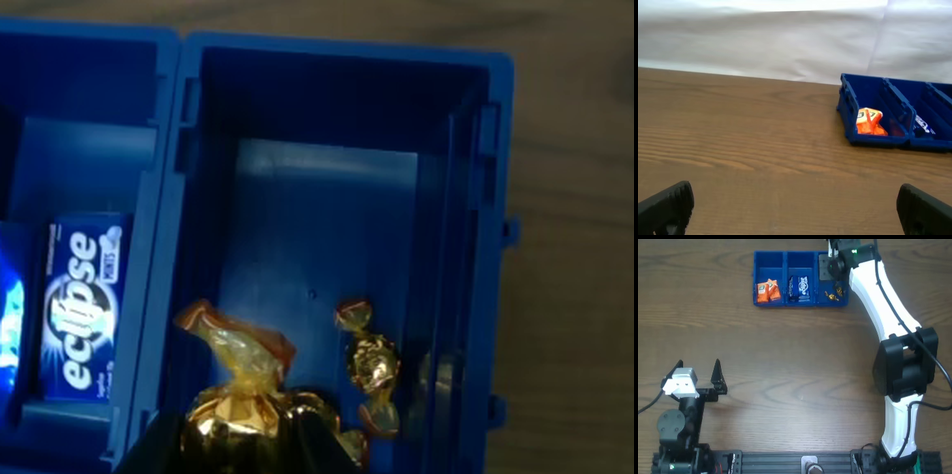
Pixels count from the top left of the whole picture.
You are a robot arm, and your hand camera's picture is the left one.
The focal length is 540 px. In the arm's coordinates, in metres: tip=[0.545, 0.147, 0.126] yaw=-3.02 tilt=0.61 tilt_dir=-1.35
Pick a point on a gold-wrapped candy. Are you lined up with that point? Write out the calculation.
Gold-wrapped candy: at (238, 412)
Going straight down, the gripper lands at: (250, 413)
Error right in the image ≈ -0.001 m
Error up in the image ≈ 0.002 m
Image right, in the arm's axes = (cos(yaw), sin(yaw)) = (cos(-3.02), sin(-3.02)) = (-0.993, -0.121)
Image up, in the arm's axes = (-sin(yaw), cos(yaw)) = (0.121, -0.993)
Move = error right · image right + error up · image up = -0.001 · (-0.993, -0.121) + 0.002 · (0.121, -0.993) = (0.001, -0.002) m
Goal = tip + move = (0.545, 0.147) + (0.001, -0.002) = (0.546, 0.145) m
Length of the move = √(0.001² + (-0.002)²) = 0.002 m
Lined up (within 0.02 m)? 0.002 < 0.02, so yes
